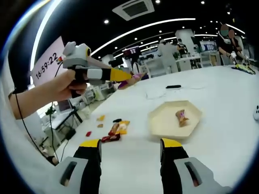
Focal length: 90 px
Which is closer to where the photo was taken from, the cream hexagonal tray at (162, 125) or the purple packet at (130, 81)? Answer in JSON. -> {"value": "purple packet"}
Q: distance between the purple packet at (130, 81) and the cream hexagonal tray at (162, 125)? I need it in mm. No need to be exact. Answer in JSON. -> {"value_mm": 206}
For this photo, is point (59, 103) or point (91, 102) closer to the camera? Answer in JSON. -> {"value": "point (59, 103)"}
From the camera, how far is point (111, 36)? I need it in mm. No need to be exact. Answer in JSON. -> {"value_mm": 3330}
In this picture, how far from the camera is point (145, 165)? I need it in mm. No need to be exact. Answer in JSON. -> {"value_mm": 178}
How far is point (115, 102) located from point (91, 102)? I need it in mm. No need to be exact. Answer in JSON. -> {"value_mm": 3841}
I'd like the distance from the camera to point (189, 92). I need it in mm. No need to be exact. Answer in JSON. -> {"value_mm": 419}
